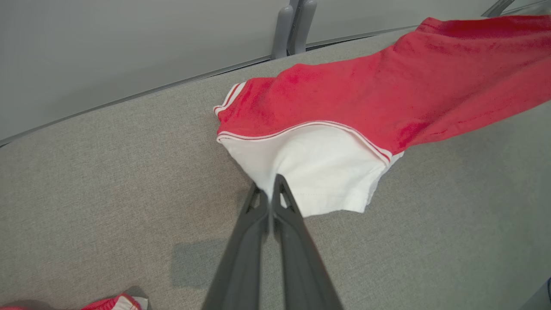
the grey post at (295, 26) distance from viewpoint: 596 mm
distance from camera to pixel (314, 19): 610 mm
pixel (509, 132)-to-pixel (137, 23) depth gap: 63 mm
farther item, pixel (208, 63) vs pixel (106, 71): pixel (208, 63)
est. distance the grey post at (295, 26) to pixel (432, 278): 651 mm
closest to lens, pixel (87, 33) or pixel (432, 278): pixel (432, 278)
